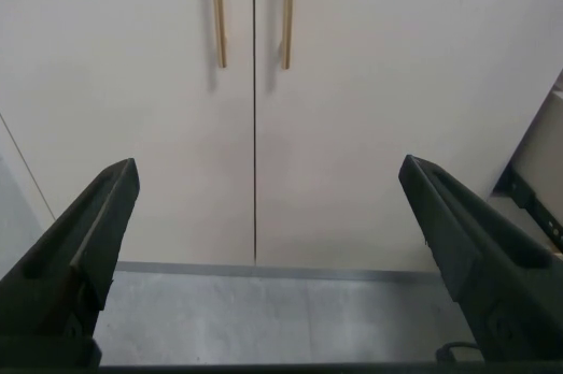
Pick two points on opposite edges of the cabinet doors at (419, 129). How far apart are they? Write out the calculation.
Real span: about 41.5 cm
Edges: (256, 129), (526, 129)
Span in pixels = 526 - 256 = 270 px
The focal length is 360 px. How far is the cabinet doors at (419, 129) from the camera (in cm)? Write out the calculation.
Distance = focal length * real span / span in pixels = 360 * 41.5 / 270 = 55.3 cm
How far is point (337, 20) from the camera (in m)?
0.453
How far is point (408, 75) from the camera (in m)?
0.495
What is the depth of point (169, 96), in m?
0.535
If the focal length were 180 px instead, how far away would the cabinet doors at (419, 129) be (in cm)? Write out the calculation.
Distance = focal length * real span / span in pixels = 180 * 41.5 / 270 = 27.7 cm
